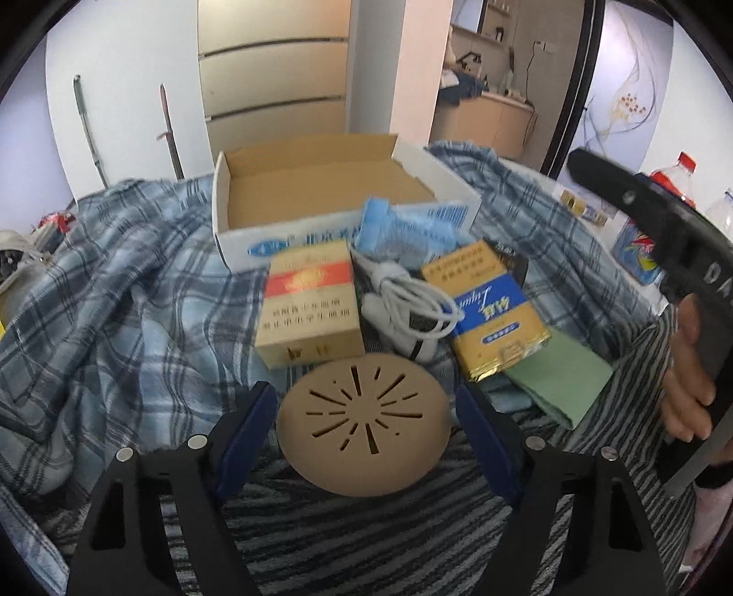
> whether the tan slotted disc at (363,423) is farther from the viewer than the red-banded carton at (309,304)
no
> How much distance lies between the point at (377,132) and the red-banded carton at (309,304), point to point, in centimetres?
135.7 cm
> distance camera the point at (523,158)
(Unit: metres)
1.543 m
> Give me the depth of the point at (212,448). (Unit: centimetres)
6.6 cm
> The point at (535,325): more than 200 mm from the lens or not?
no
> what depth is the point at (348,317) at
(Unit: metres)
0.144 m
